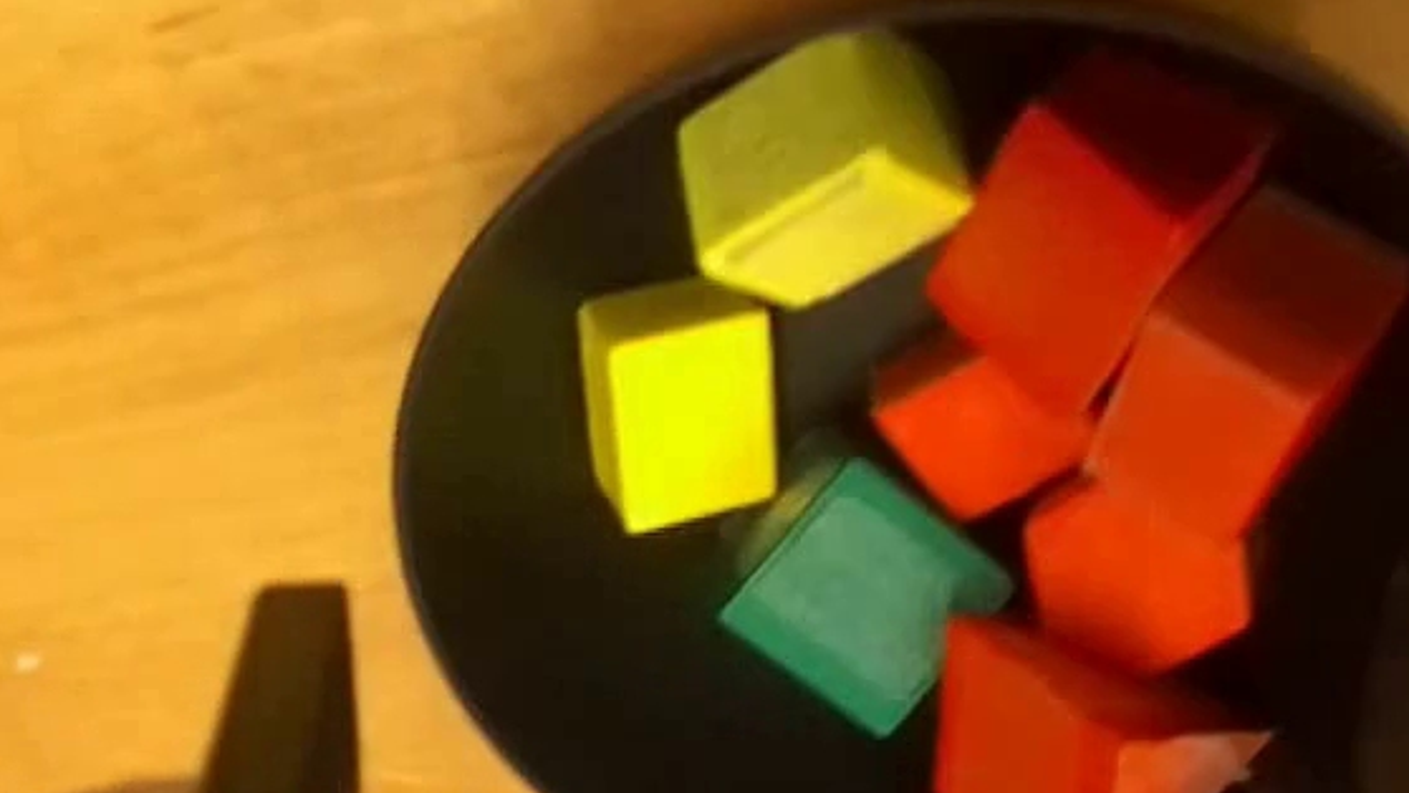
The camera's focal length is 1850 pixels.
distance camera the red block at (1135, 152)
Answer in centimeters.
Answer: 25.9 cm or so.
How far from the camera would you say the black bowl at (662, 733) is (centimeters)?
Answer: Looks like 31.7 cm.
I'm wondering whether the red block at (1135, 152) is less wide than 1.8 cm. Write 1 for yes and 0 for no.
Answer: 0
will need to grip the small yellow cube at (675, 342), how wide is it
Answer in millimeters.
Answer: About 30 mm.
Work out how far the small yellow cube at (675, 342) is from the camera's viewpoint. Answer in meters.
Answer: Somewhere near 0.290 m.
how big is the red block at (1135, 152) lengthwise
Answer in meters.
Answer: Best guess, 0.047 m.
